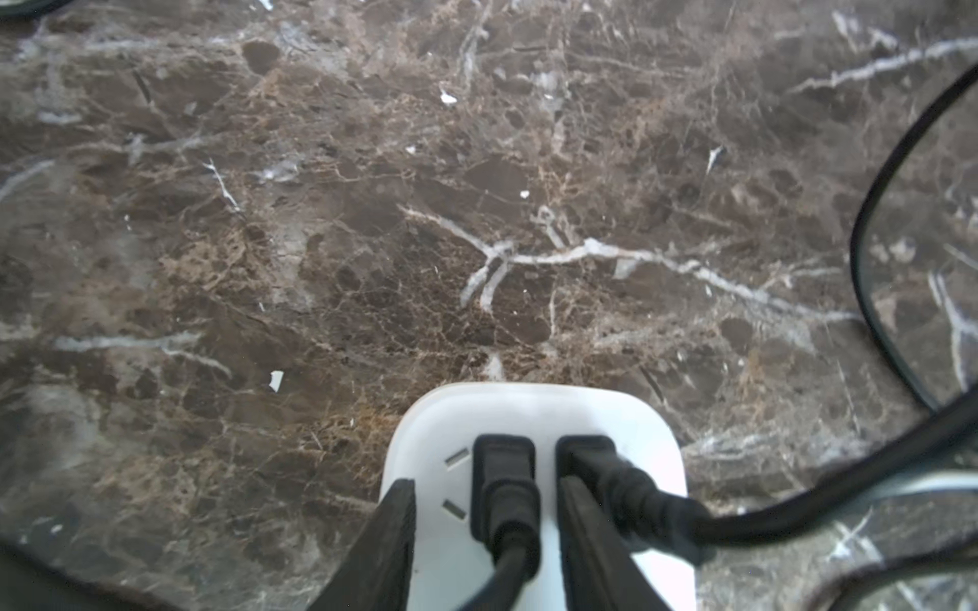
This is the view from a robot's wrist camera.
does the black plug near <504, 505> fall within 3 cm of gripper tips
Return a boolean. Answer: true
